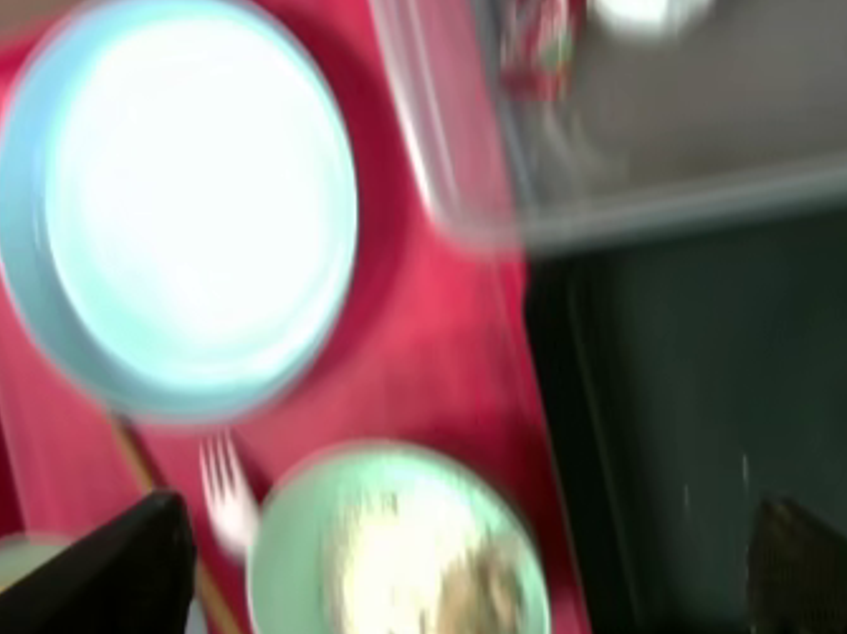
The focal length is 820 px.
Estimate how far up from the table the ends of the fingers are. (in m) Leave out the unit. 0.230
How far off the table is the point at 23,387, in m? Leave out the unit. 0.000
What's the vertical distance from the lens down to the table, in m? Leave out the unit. 0.319
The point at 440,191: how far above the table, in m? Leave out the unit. 0.101
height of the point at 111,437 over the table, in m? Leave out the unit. 0.000
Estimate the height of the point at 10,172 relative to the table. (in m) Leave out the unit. 0.019
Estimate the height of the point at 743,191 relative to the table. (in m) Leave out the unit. 0.021
